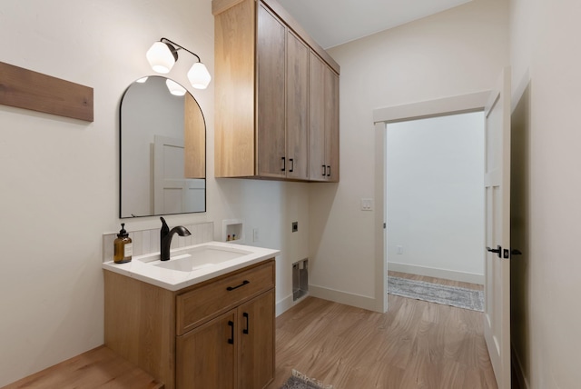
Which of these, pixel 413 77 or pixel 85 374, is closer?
pixel 85 374

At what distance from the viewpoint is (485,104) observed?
89.7 inches

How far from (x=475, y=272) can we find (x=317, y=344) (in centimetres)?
269

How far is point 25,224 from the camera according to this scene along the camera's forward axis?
115 centimetres

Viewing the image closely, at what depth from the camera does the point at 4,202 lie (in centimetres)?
109

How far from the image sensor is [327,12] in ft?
8.07

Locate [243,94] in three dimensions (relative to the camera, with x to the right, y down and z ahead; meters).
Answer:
(-0.33, -0.70, 1.85)

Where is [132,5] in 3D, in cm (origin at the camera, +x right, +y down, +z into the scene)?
(-90, -107, 152)

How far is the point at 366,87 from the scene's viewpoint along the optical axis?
286cm

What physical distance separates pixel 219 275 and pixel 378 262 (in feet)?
6.46

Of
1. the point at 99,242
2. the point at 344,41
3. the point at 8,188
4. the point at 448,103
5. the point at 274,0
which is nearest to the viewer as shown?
the point at 8,188

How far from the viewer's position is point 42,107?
118 centimetres

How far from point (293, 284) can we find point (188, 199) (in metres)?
1.69

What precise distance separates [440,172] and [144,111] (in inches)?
150

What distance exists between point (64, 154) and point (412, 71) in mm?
2844

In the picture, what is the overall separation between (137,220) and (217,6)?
1618 mm

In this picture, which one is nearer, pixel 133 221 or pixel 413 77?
pixel 133 221

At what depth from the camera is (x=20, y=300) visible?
113 centimetres

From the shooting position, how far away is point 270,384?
1.70 m

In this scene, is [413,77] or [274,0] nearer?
[274,0]

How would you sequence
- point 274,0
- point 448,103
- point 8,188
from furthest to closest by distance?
point 448,103
point 274,0
point 8,188

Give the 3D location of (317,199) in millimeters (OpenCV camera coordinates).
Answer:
(322, 60, 3195)

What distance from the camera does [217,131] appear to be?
1.99 m
